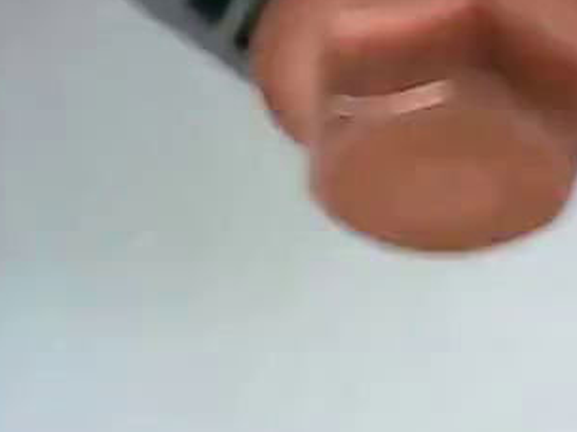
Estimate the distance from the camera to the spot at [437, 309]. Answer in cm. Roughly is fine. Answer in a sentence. It's roughly 32cm from the lens.
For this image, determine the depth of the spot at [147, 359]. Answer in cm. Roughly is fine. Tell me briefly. 29cm.
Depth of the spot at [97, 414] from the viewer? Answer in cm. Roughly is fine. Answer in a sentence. I'd say 29cm.
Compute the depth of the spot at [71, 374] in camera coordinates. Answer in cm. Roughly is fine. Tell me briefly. Approximately 29cm.
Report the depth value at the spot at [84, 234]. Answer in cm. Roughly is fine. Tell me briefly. Close to 30cm.
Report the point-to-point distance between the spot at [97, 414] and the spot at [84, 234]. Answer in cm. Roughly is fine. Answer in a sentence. That's roughly 6cm.
